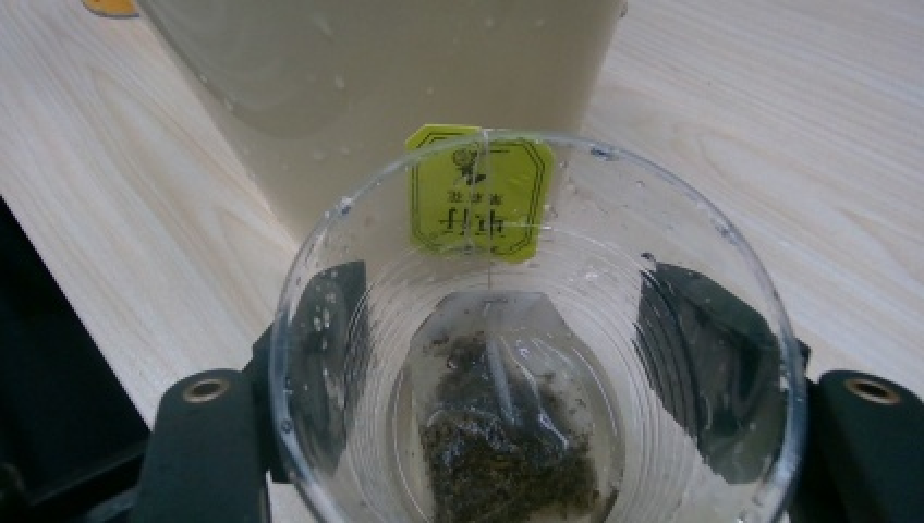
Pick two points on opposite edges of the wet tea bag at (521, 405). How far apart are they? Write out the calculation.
Actual size: about 5.4 cm
Edge pixels: (414, 414), (594, 399)
Size in the image = sqrt((594 - 414)^2 + (414 - 399)^2) = 181 px
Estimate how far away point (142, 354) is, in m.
0.17
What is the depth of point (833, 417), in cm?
6.1
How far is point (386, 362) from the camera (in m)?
0.13
